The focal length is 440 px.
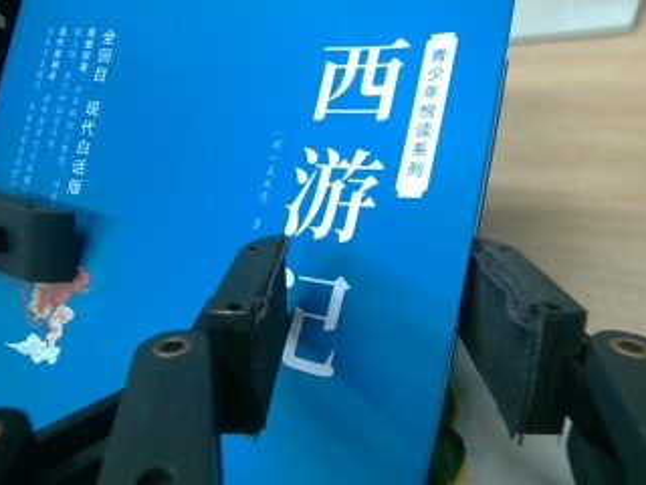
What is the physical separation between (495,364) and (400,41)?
72mm

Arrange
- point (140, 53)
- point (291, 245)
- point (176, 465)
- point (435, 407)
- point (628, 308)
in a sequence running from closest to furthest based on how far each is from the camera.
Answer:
1. point (176, 465)
2. point (435, 407)
3. point (291, 245)
4. point (628, 308)
5. point (140, 53)

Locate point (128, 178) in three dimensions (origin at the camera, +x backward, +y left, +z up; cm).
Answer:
(-14.5, 6.3, 2.1)

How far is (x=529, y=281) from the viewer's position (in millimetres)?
74

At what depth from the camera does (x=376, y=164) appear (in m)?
0.10

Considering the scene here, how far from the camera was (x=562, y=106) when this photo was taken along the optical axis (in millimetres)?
181

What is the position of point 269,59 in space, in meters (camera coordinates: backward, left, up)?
(-0.120, 0.014, 0.050)

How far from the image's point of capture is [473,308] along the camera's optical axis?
87 mm

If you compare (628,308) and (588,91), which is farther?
(588,91)

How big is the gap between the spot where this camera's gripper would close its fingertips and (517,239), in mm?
75

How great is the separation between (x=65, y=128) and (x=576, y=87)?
20.5 cm

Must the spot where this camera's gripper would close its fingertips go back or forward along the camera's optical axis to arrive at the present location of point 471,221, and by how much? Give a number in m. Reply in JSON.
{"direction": "back", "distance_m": 0.023}

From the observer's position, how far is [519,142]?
7.18 inches

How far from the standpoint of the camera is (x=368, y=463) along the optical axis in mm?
91

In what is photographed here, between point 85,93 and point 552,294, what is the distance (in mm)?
164

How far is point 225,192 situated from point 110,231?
0.05 metres

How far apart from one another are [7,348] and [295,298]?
12.5cm

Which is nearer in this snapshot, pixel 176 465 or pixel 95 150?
pixel 176 465

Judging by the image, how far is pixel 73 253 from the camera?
14.8 cm

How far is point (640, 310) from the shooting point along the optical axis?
4.93 inches

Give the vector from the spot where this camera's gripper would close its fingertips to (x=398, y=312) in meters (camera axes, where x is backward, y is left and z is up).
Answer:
(0.020, -0.003, -0.008)

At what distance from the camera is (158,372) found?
0.06 meters

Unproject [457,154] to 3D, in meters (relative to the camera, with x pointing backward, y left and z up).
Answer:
(-0.092, -0.028, 0.019)

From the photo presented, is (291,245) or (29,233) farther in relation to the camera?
(29,233)

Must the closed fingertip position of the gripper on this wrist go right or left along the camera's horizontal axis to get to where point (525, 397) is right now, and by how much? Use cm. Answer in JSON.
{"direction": "right", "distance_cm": 1.9}

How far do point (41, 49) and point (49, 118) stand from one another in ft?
0.10

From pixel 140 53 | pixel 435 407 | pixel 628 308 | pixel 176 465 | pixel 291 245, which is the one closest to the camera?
pixel 176 465
